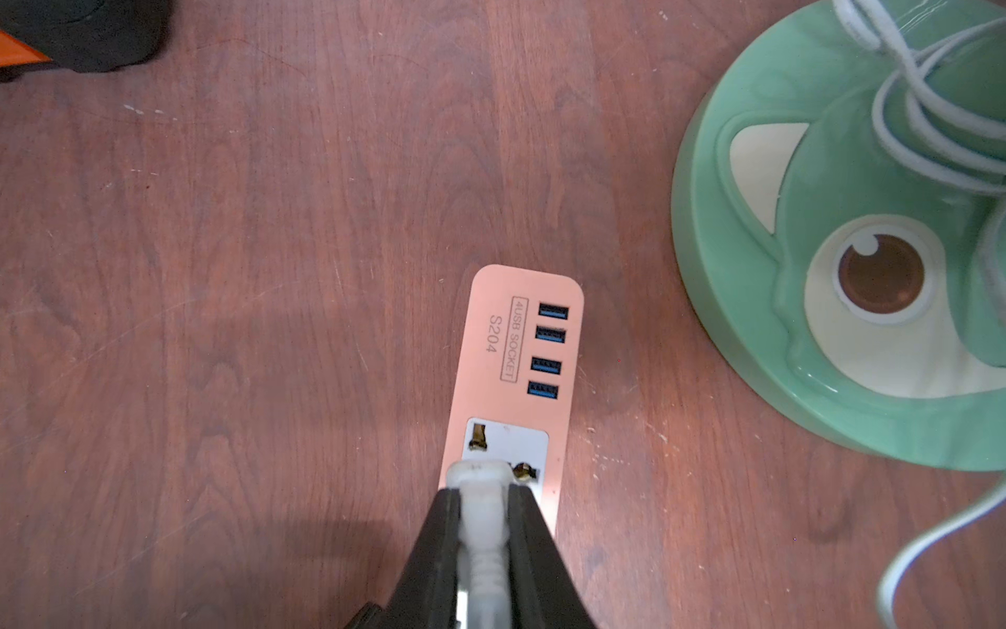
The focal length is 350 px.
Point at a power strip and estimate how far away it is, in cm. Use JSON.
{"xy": [511, 404], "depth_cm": 18.0}
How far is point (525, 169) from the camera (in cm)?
20.1
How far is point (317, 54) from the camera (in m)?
0.219
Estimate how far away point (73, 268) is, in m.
0.198
